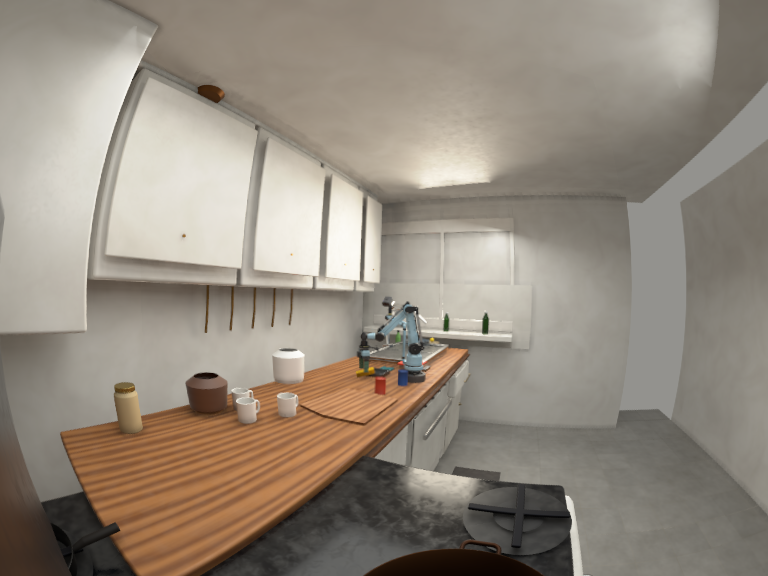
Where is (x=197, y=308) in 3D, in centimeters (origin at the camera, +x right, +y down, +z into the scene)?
(-124.5, 13.7, 180.5)

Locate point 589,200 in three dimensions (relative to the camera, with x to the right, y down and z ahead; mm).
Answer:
(2310, -984, 2851)

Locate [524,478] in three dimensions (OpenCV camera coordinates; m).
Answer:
(1.148, 1.557, 2.014)

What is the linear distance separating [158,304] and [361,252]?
211.1cm

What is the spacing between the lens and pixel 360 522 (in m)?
0.623

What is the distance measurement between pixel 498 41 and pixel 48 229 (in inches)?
76.87

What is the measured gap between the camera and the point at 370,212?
3240 millimetres

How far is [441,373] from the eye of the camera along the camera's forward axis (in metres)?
2.108

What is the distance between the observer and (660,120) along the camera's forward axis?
1221 mm

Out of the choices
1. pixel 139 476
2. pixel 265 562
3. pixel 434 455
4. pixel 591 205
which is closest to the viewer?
pixel 265 562

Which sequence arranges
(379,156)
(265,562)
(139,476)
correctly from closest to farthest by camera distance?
(265,562) → (139,476) → (379,156)

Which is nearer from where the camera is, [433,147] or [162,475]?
[162,475]

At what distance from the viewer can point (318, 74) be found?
1371mm

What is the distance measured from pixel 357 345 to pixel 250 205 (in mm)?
2423

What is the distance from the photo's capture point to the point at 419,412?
1.626 metres

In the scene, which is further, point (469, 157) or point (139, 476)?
point (469, 157)

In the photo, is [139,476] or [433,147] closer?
[139,476]

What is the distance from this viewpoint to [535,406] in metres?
3.041

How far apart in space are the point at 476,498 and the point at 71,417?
1.932 m

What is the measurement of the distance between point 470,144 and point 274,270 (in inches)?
67.82

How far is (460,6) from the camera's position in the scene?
0.860m

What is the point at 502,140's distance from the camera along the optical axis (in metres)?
2.017

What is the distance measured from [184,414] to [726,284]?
13.723ft
